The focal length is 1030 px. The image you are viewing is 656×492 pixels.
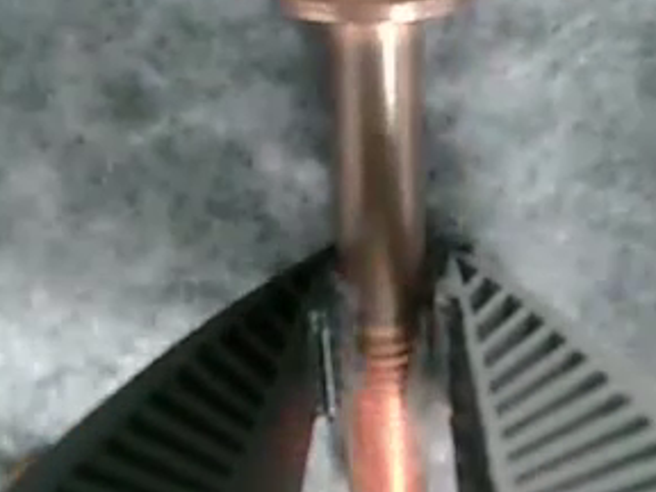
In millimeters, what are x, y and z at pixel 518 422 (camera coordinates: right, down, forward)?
(17, 16, 93)

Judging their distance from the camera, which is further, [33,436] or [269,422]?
[33,436]

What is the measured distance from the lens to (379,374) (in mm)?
116

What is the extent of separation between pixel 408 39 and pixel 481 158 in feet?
0.058

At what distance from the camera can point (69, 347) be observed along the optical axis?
0.400ft

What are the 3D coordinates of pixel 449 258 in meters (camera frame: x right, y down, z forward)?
(0.013, 0.001, 0.113)

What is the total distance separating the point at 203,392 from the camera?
0.102 m

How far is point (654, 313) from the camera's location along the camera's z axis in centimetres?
11.5

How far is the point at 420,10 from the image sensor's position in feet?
0.308

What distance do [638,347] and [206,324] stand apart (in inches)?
1.93

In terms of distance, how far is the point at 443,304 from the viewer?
0.367ft

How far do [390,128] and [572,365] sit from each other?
29 mm

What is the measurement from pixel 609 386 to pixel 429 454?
0.115ft

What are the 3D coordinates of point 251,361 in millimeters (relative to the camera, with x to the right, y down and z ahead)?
(-8, 12, 107)

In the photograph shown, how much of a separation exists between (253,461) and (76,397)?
0.122 ft

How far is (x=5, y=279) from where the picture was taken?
119 mm

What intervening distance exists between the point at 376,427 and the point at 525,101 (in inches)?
1.59

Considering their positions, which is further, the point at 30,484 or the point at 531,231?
the point at 531,231

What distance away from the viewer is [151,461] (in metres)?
0.093

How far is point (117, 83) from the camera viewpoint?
0.109 meters
